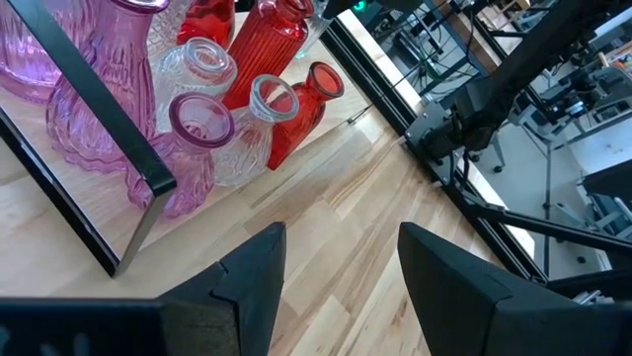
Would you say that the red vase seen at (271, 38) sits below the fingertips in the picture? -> No.
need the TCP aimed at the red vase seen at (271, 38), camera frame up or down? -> Up.
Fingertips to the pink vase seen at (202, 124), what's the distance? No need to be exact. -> 12 cm.
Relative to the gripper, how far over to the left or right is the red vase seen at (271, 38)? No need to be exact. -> 5 cm left.
